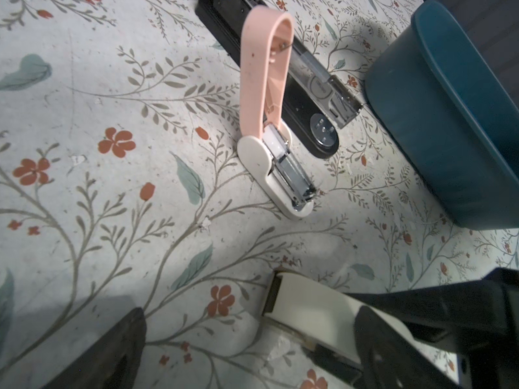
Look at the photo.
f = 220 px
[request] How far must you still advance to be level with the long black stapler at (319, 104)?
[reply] about 4.4in
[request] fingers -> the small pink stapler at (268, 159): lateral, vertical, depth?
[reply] right 0.5in, up 1.8in and forward 2.5in
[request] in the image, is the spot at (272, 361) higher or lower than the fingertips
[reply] lower
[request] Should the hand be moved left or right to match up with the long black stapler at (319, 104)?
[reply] right
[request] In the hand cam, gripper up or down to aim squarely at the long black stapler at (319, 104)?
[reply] up
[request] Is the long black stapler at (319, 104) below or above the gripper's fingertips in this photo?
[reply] above
